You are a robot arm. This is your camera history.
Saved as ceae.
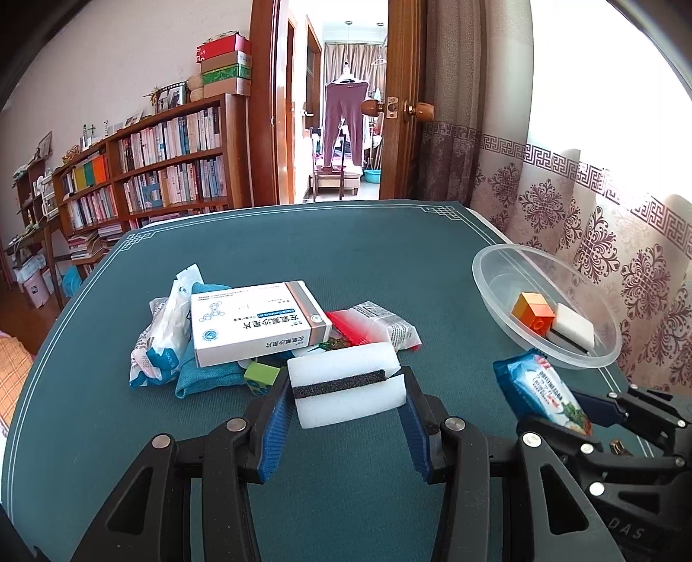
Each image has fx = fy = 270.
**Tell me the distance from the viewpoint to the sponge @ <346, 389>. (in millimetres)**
97 millimetres

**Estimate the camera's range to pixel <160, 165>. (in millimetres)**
978 millimetres

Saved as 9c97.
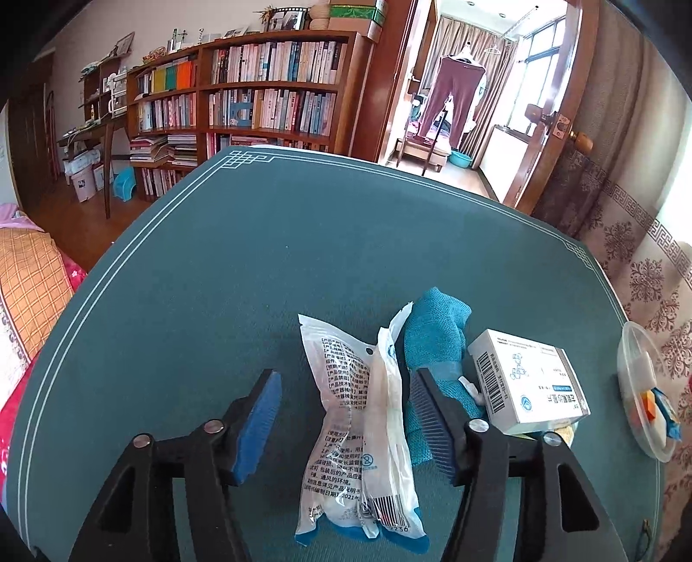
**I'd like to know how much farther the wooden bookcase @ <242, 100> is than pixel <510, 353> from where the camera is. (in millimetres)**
818 millimetres

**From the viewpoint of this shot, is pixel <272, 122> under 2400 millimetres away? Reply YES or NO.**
YES

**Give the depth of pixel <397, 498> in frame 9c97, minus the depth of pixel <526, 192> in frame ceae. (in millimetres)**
-408 millimetres

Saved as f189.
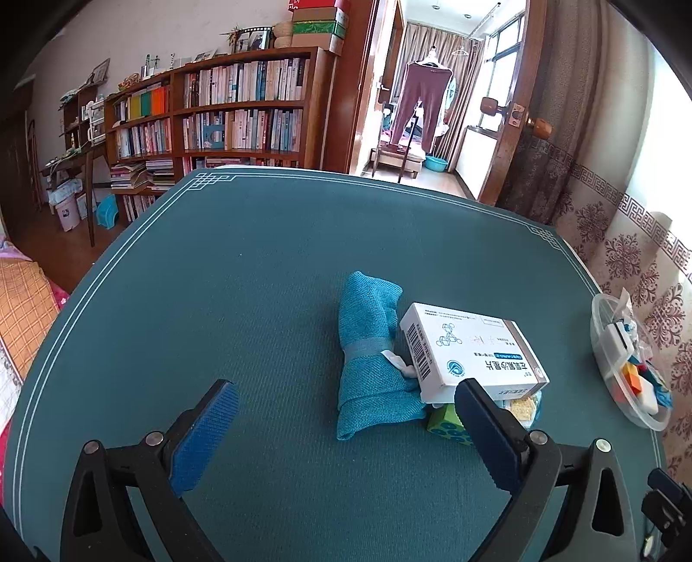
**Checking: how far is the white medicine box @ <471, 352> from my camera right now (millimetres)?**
143 millimetres

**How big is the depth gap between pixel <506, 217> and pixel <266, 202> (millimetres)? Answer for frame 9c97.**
94 millimetres

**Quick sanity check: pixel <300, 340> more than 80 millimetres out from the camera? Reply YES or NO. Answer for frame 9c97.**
YES

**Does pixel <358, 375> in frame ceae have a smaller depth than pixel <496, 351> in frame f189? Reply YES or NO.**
YES

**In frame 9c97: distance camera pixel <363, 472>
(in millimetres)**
100 millimetres

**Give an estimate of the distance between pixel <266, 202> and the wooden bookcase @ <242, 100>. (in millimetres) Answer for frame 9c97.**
1188 millimetres

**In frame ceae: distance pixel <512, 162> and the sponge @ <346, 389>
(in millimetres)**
840 millimetres

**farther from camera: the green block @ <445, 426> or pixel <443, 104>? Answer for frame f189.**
pixel <443, 104>

